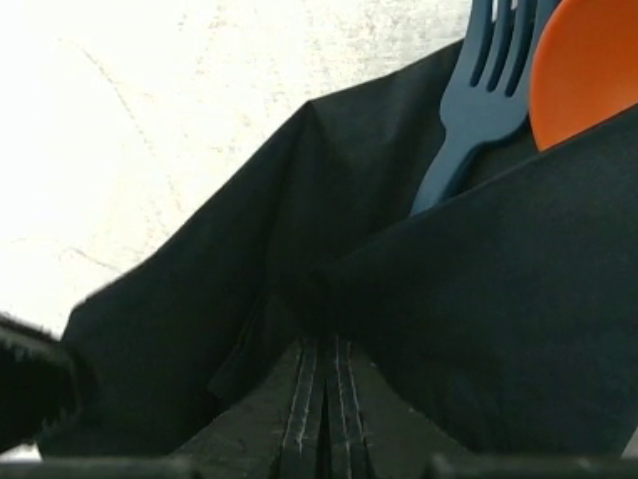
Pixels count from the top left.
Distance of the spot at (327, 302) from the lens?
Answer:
Looks like 14.6 cm.
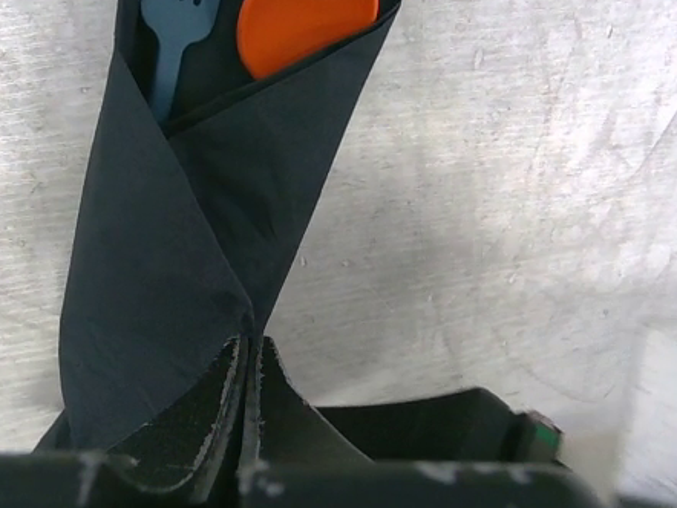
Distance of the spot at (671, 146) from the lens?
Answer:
Looks like 26.8 cm.
